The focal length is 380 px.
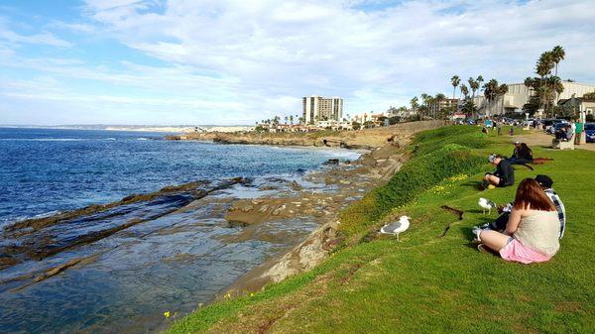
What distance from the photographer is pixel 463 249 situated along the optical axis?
927cm

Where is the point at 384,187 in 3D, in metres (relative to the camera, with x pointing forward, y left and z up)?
(22.34, -5.08, -1.22)

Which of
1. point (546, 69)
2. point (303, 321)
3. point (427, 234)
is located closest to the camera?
point (303, 321)

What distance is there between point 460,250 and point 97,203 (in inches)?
1203

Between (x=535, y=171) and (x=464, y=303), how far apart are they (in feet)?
47.0

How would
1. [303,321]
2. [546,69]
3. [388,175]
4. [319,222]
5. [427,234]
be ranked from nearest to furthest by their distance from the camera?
[303,321], [427,234], [319,222], [388,175], [546,69]

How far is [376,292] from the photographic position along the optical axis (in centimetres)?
737

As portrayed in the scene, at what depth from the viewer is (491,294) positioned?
7016 millimetres

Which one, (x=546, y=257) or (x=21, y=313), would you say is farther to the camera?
(x=21, y=313)

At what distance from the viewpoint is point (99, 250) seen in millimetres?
19016

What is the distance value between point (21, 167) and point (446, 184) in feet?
198

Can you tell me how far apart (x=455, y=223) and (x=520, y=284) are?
4057mm

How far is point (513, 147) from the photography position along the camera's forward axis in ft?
97.2

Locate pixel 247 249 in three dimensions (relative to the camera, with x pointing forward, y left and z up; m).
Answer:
(18.64, 2.45, -4.02)

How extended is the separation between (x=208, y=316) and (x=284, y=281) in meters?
2.55

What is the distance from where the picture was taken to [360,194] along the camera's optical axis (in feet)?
103

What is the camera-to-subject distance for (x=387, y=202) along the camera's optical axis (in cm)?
2066

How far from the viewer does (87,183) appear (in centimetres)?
4275

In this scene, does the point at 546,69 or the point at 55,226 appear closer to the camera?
the point at 55,226

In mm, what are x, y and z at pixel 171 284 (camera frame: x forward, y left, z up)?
(14602, 4836, -4514)

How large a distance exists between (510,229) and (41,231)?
24366 millimetres

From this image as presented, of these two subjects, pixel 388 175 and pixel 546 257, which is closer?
pixel 546 257

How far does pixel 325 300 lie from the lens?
7.34 m
